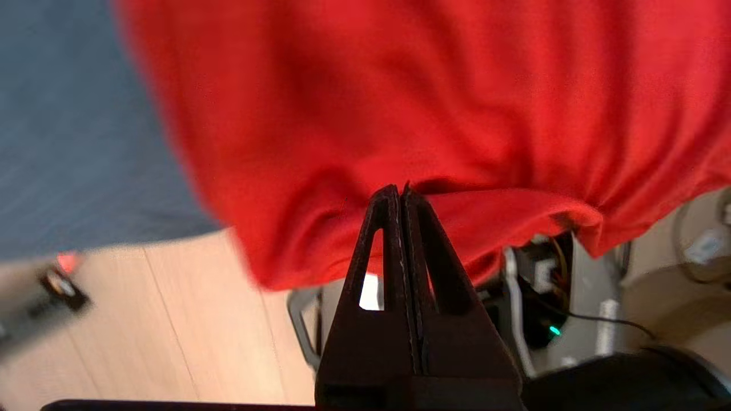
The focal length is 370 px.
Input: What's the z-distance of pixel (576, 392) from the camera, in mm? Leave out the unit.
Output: 293
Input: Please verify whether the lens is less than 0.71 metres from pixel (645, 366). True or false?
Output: True
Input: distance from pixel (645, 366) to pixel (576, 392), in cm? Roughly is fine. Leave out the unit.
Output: 7
